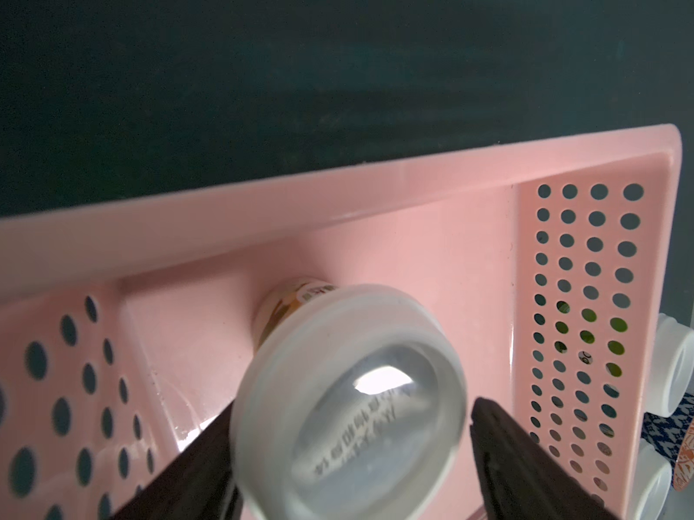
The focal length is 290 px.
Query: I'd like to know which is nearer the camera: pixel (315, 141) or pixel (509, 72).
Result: Of pixel (509, 72) and pixel (315, 141), the one nearer the lens is pixel (315, 141).
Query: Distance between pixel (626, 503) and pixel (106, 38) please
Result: The distance from pixel (626, 503) to pixel (106, 38) is 36.1cm.
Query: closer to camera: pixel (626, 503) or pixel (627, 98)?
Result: For pixel (626, 503) versus pixel (627, 98), closer to the camera is pixel (626, 503).
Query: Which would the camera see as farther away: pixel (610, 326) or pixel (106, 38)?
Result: Out of pixel (610, 326) and pixel (106, 38), the one further from the camera is pixel (610, 326).
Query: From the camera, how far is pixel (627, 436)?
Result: The distance from the camera to pixel (627, 436) is 17.5cm.
